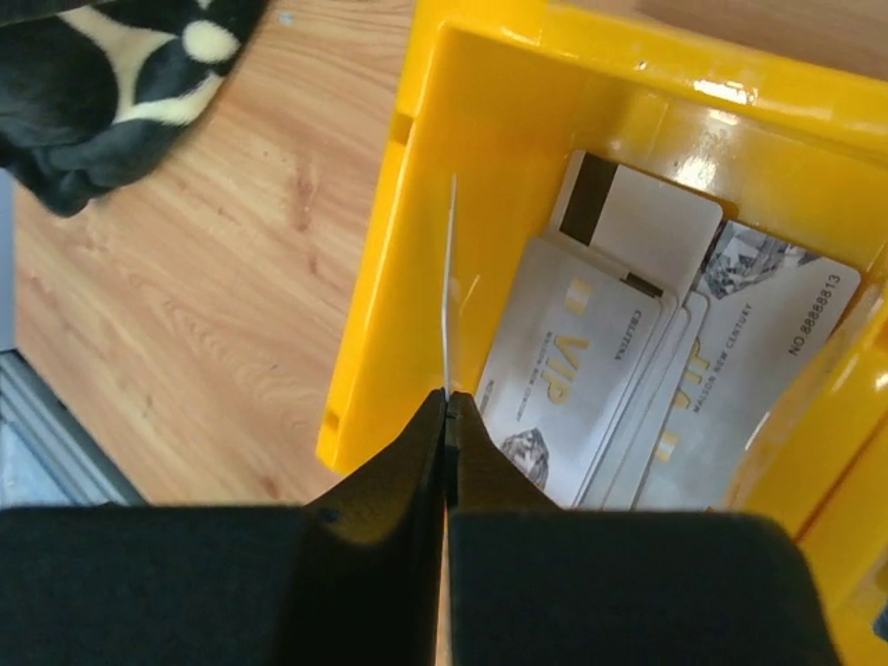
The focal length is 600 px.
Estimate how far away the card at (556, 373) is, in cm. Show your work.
Actual size ≈ 5.1 cm
Opposite edges: (492, 347), (620, 400)
Size in pixels = sqrt((620 - 492)^2 + (400 - 347)^2) = 139 px
Distance = focal length * actual size / size in pixels = 600 * 5.1 / 139 = 22.0 cm
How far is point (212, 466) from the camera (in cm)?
37.9
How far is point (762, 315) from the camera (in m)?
0.17
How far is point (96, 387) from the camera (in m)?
0.46
